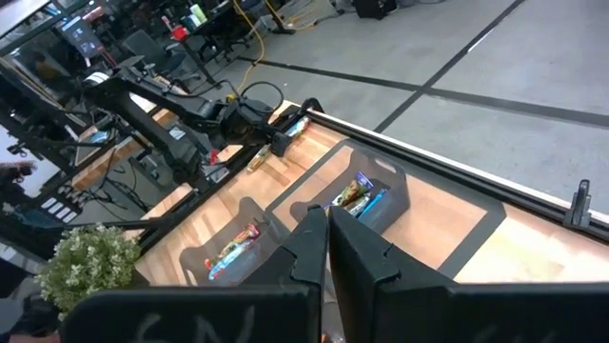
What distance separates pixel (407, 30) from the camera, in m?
About 3.032m
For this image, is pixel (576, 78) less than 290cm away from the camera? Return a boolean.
True
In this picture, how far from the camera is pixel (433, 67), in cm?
About 238.9cm
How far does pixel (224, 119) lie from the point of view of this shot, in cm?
About 70.1cm
